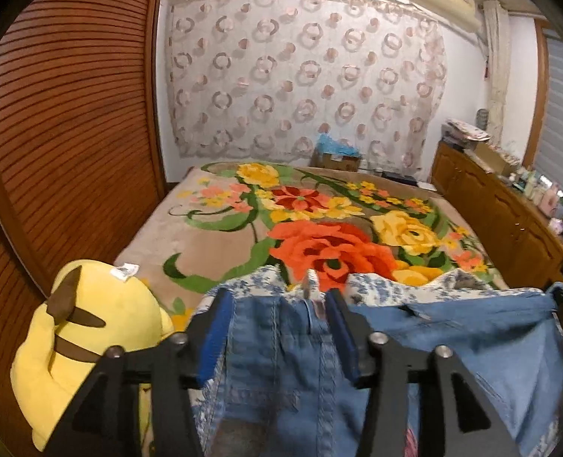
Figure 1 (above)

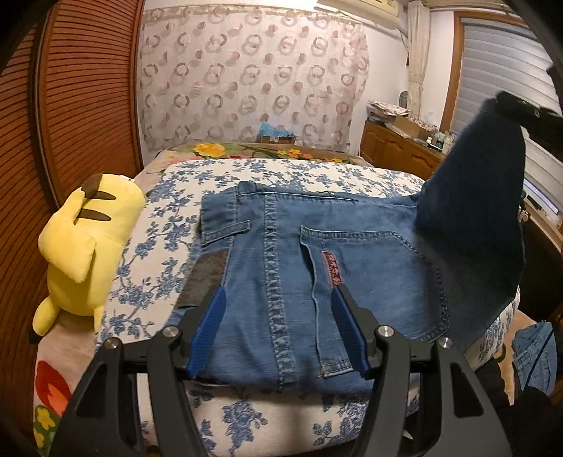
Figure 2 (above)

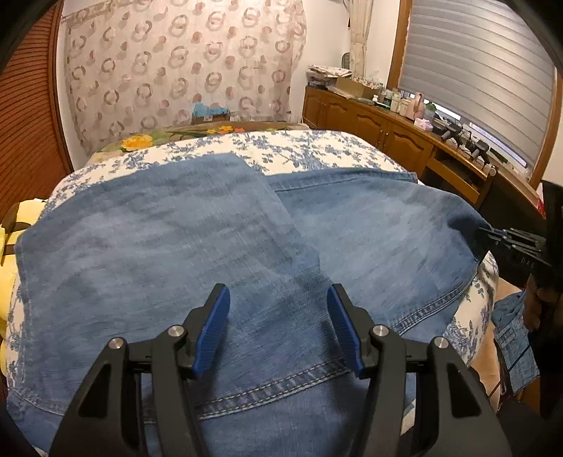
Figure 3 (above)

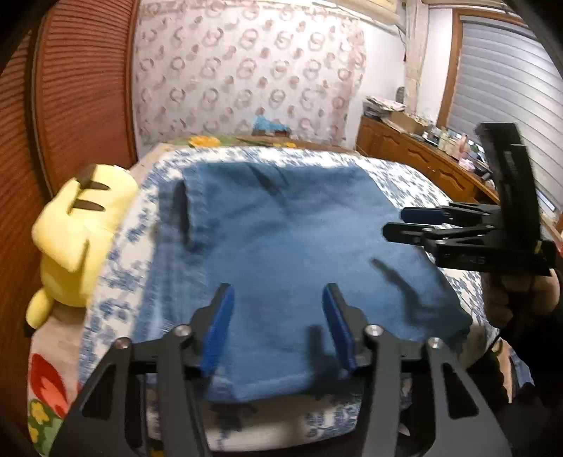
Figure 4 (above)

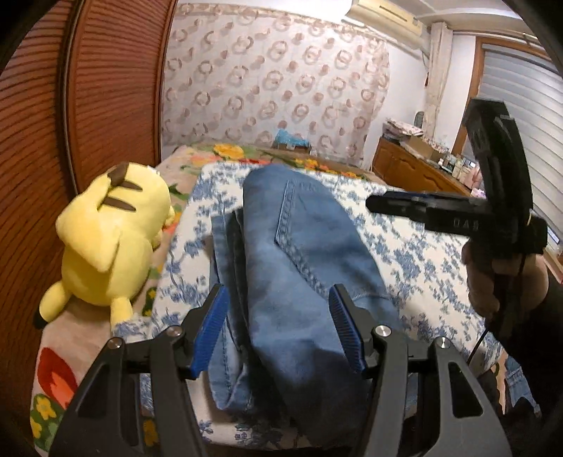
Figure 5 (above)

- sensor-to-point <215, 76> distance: 1.6 m
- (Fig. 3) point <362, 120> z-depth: 1.5 m
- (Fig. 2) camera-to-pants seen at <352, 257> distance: 0.2 m
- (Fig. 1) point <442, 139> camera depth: 1.7 m
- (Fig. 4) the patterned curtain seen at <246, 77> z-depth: 1.6 m
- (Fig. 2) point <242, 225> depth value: 0.2 m
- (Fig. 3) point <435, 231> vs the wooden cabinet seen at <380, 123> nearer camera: Point <435, 231>
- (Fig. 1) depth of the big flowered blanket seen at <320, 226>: 0.8 m
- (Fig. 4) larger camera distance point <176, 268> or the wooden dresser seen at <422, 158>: The wooden dresser seen at <422, 158>
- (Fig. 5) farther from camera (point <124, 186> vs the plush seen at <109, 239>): Point <124, 186>
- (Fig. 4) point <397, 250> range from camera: 0.2 m
